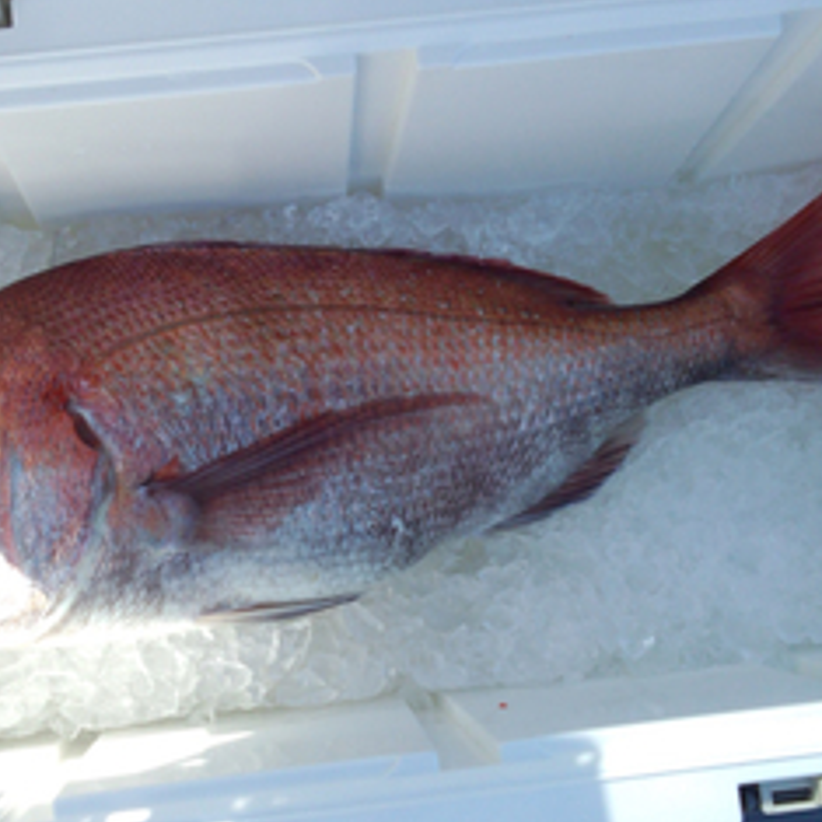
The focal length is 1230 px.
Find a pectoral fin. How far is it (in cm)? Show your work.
Position in the image: (299, 449)
Opposite edges: (148, 491), (470, 393)
Size in the image = √((470 - 148)² + (491 - 393)²) = 337 px
Real size ≈ 16.1 cm
Depth = focal length × real size / size in the image = 1230 × 16.1 / 337 = 58.8 cm
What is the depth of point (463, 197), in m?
0.718
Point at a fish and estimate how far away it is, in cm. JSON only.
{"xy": [302, 421], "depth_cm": 59.7}
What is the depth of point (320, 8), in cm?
54.8
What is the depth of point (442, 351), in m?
0.618
